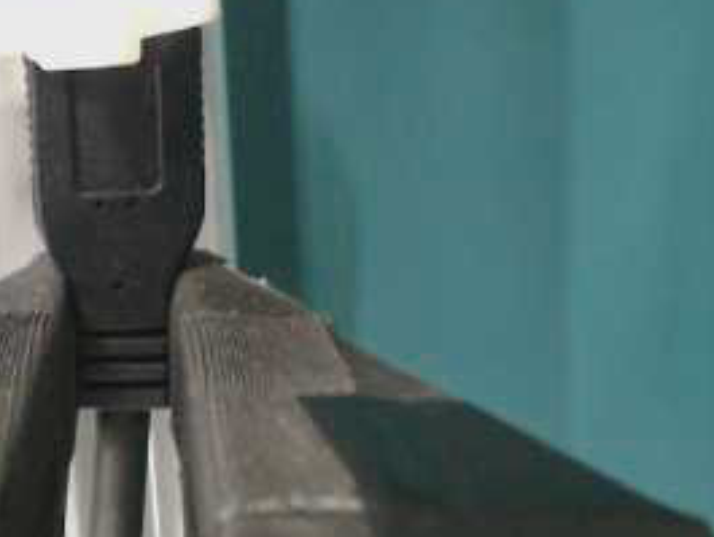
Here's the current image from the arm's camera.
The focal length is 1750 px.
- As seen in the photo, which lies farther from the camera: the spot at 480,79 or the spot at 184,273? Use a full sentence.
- Between the spot at 480,79 and the spot at 184,273, the object deeper in the scene is the spot at 480,79.
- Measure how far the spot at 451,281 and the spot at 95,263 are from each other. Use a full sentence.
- Going straight from the spot at 451,281 to the spot at 95,263 covers 2.9 inches.
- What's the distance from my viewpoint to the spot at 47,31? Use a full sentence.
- Seen from the camera, the spot at 47,31 lies at a depth of 5.7 inches.
